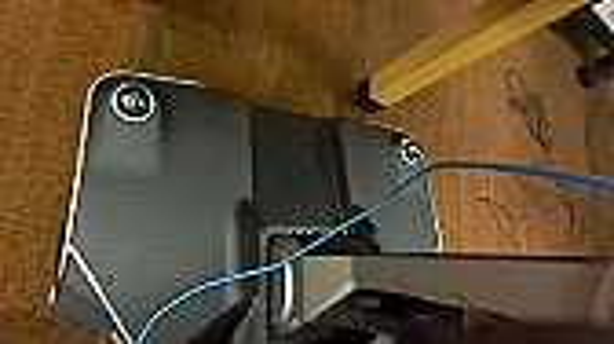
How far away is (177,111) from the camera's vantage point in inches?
19.29

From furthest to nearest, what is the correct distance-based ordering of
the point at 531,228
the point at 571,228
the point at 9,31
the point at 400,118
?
the point at 571,228, the point at 531,228, the point at 400,118, the point at 9,31

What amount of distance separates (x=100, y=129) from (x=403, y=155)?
0.557 m

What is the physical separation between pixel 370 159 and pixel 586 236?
183.1 cm

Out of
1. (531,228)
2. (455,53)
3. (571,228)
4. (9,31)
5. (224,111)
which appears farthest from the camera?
(571,228)

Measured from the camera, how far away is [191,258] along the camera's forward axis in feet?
1.430

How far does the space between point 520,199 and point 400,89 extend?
0.974 meters

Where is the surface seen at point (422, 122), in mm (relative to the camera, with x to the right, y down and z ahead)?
(436, -188, 1253)

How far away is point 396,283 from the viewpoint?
0.960 feet

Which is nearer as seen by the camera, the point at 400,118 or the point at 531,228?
the point at 400,118

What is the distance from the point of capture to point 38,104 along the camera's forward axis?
0.640 m

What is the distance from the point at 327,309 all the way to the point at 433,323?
129 millimetres

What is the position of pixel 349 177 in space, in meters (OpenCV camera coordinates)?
(0.080, 0.010, 0.626)

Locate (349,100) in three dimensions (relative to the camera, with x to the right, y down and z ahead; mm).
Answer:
(135, -230, 1062)

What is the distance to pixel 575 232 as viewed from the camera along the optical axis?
1739 millimetres

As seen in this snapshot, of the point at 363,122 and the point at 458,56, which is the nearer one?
the point at 363,122

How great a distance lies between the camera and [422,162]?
0.746 meters

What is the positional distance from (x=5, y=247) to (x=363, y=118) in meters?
0.922

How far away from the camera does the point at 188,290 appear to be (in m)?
0.421

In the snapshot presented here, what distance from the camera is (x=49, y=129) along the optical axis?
642 millimetres

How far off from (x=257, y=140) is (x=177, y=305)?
29.3 centimetres

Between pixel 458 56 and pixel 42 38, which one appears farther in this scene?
pixel 458 56

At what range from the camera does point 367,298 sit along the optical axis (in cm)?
35.7
